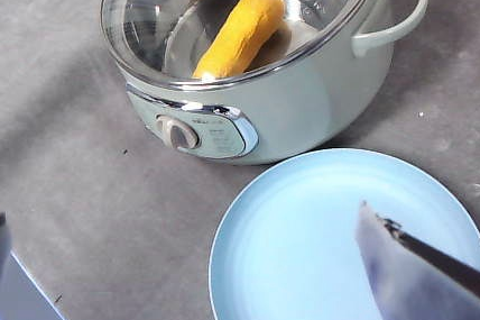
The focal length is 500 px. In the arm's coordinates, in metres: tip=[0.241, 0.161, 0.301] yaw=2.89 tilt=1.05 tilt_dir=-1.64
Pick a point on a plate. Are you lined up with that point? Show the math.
Plate: at (349, 276)
Going straight down, the gripper lands: below the image
Gap right in the image: about 0.044 m
Gap up in the image: about 0.083 m
Image right, in the arm's axes = (cos(yaw), sin(yaw)) = (cos(2.89), sin(2.89)) = (-0.969, 0.249)
Image up, in the arm's axes = (-sin(yaw), cos(yaw)) = (-0.249, -0.969)
Move = gap right * image right + gap up * image up = 0.044 * (-0.969, 0.249) + 0.083 * (-0.249, -0.969) = (-0.063, -0.069) m
Goal = tip + move = (0.241, 0.161) + (-0.063, -0.069) = (0.178, 0.092) m
Distance to move = sqrt((-0.063)^2 + (-0.069)^2) = 0.093 m
Lined up (within 0.02 m)? 0.093 >= 0.02, so no
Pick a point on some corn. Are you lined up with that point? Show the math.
Corn: at (239, 34)
Going straight down, the gripper lands: below the image
Gap right in the image: about -0.010 m
Gap up in the image: about 0.279 m
Image right, in the arm's axes = (cos(yaw), sin(yaw)) = (cos(2.89), sin(2.89)) = (-0.969, 0.249)
Image up, in the arm's axes = (-sin(yaw), cos(yaw)) = (-0.249, -0.969)
Move = gap right * image right + gap up * image up = -0.010 * (-0.969, 0.249) + 0.279 * (-0.249, -0.969) = (-0.060, -0.273) m
Goal = tip + move = (0.241, 0.161) + (-0.060, -0.273) = (0.181, -0.112) m
Distance to move = sqrt((-0.060)^2 + (-0.273)^2) = 0.280 m
Lined up (within 0.02 m)? 0.280 >= 0.02, so no
